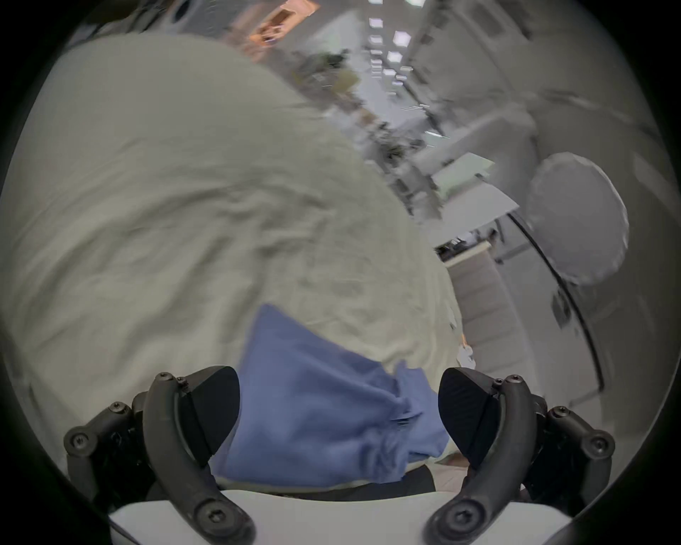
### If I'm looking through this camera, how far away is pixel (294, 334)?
0.6 ft

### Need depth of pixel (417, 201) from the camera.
14.3 ft

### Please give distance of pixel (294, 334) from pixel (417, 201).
16.0 ft

